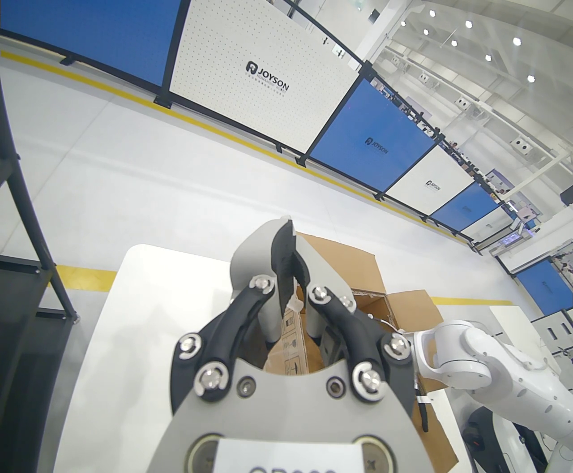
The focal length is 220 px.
The camera's distance to point (x=248, y=156) comes out to 2.07 m.
Depth comparison of point (x=299, y=258) and point (x=500, y=90): the farther is point (x=500, y=90).
The camera's distance to point (x=131, y=83) comes out to 1.71 m.
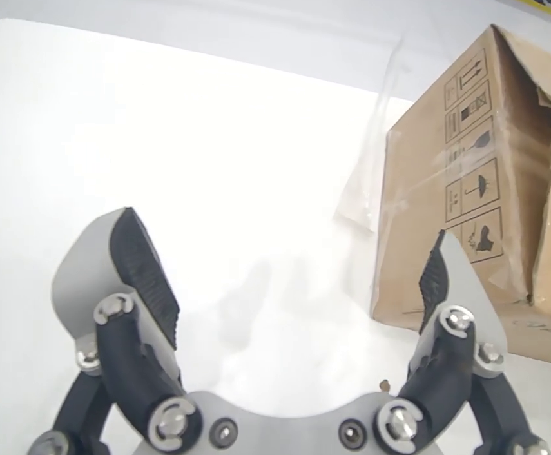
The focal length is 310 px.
The camera's distance to point (x=156, y=306) comes out to 0.10 m.
Depth comparison of point (x=149, y=409) and point (x=123, y=203): the farther is point (x=123, y=203).
The camera's distance to point (x=98, y=334) comes out to 0.08 m.
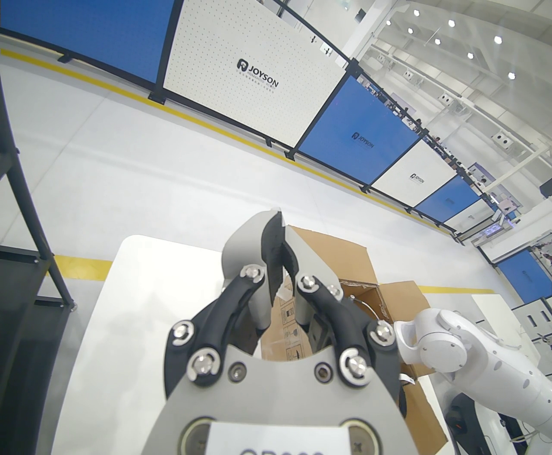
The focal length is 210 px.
The camera's distance to point (x=417, y=191) comes out to 3.26 m.
Depth comparison of point (x=116, y=195) and point (x=252, y=106): the farther is point (x=252, y=106).
The camera's distance to point (x=213, y=185) comes out to 1.59 m.
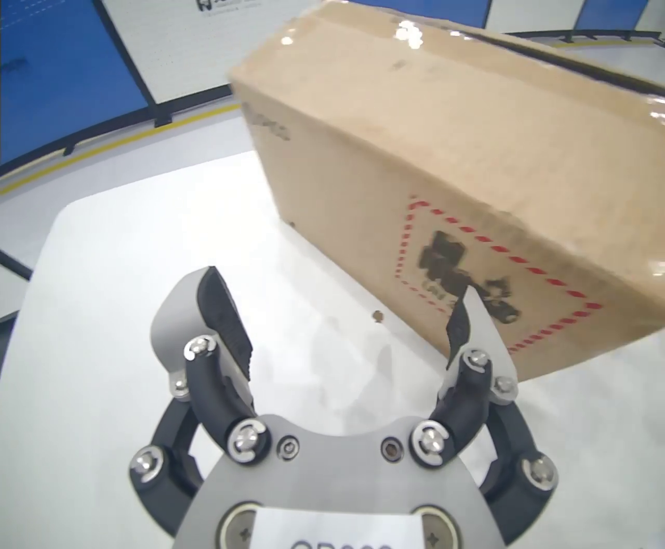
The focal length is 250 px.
The camera's distance to point (x=499, y=152) comes out to 0.11 m.
Depth comparison of point (x=189, y=235) and point (x=434, y=216): the farther is point (x=189, y=235).
The camera's distance to point (x=248, y=78) comes out to 0.18 m.
